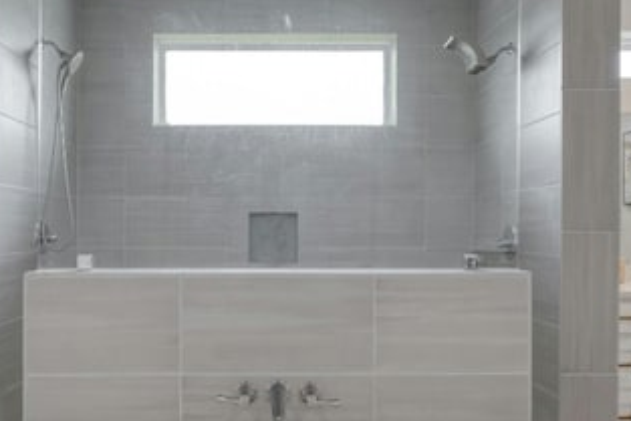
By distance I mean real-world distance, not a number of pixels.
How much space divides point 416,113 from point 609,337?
3.41 ft

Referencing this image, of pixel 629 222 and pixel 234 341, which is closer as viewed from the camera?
pixel 234 341

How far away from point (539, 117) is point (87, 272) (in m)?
1.59

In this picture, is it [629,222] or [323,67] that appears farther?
[629,222]

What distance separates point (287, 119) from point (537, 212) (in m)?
0.91

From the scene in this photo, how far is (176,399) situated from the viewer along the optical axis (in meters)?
2.10

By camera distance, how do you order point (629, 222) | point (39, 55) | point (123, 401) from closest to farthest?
1. point (123, 401)
2. point (39, 55)
3. point (629, 222)

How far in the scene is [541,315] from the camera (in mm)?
2622

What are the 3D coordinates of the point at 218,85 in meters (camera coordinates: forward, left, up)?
(2.34, 0.31, 0.40)

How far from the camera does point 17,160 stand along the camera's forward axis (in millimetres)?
2553

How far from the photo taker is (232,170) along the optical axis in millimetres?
2330

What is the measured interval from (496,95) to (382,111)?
40cm

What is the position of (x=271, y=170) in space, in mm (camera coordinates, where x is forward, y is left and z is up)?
(2333, 142, 127)

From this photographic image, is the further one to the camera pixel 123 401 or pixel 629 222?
pixel 629 222

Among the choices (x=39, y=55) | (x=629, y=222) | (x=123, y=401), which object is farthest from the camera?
(x=629, y=222)

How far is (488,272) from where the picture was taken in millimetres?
2214

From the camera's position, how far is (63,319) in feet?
6.90

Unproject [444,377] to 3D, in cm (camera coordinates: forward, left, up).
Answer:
(214, -37, -49)

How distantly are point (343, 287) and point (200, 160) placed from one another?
24.3 inches

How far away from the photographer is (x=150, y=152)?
2330 millimetres

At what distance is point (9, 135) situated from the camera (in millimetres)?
2547

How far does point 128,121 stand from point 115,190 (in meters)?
0.22

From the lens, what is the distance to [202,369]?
6.88ft
